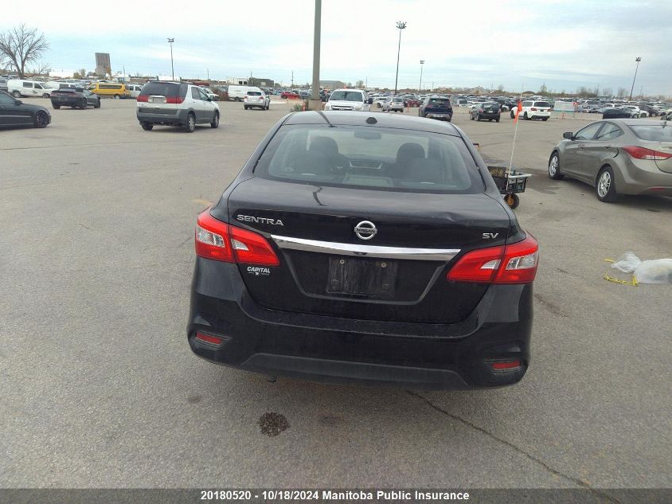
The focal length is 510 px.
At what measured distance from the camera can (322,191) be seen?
283 cm

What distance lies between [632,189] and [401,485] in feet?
29.0

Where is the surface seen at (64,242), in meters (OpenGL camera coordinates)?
(-3.20, 0.11, -6.08)

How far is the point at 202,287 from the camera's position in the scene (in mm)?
2744

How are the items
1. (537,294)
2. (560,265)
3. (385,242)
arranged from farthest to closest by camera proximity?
(560,265), (537,294), (385,242)

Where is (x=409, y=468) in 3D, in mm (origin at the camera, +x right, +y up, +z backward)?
(381, -1120, -2658)

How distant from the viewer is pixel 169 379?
3.36 m

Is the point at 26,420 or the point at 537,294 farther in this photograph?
the point at 537,294

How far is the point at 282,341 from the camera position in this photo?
2.62 meters

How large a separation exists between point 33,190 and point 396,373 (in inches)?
326

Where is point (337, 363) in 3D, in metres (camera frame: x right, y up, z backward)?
(0.01, -0.56, -2.61)

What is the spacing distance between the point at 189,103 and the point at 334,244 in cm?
1912

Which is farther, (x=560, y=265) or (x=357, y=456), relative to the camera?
(x=560, y=265)

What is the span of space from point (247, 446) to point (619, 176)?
9.23 metres

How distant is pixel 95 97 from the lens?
3714cm

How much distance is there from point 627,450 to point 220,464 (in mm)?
2228

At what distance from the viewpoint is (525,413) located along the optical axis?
10.4 feet

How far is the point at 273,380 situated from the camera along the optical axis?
3.10 m

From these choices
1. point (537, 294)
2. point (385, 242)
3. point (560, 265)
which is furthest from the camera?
point (560, 265)

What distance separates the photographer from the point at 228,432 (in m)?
2.86

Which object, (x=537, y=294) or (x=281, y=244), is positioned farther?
(x=537, y=294)

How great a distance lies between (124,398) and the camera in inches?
124

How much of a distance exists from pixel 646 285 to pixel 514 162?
11.1m
